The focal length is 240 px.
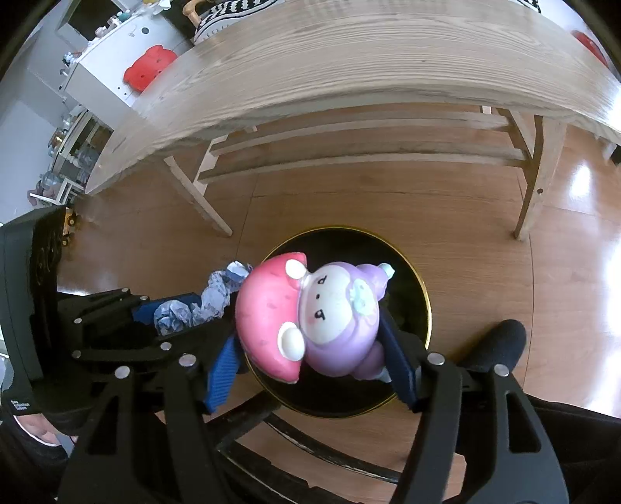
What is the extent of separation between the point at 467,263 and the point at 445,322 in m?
0.142

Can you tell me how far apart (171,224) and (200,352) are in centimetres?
95.8

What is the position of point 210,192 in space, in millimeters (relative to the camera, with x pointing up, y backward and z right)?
(233, -818, -382)

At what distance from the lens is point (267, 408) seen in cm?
43.8

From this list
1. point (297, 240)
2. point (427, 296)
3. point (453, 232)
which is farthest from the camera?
point (453, 232)

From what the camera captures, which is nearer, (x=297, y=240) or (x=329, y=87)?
(x=329, y=87)

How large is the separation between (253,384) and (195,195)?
49.6 cm

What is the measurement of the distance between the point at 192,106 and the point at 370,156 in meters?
0.281

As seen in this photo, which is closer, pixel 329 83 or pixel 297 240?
pixel 329 83

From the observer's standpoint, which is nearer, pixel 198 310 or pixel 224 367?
pixel 224 367

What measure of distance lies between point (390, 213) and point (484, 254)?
25.3 centimetres

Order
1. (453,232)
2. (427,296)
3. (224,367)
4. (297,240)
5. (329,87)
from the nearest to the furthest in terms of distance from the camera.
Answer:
1. (224,367)
2. (329,87)
3. (427,296)
4. (297,240)
5. (453,232)

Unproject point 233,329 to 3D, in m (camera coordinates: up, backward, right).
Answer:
(-0.033, -0.097, -0.034)

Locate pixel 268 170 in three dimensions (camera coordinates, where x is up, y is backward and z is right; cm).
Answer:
(16.4, -44.1, -8.5)

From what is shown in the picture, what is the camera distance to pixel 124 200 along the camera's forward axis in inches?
46.69

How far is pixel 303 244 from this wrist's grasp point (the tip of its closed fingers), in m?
0.202

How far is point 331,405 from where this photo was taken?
0.250 meters

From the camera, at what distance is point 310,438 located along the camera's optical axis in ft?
1.240

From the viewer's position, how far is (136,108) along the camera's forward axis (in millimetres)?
391

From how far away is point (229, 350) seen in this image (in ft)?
0.285

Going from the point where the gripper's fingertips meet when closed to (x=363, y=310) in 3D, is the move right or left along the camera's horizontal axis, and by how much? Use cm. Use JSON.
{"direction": "right", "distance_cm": 2.0}

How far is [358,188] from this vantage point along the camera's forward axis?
23.86 inches

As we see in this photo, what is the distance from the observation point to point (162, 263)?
2.649 feet

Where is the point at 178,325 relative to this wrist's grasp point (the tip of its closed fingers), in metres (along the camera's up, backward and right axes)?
(-0.014, -0.015, -0.095)

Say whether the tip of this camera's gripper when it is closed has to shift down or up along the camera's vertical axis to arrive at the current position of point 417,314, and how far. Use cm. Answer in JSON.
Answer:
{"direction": "down", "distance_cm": 3.4}

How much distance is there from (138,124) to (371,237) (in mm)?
436

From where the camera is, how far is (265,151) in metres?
0.772
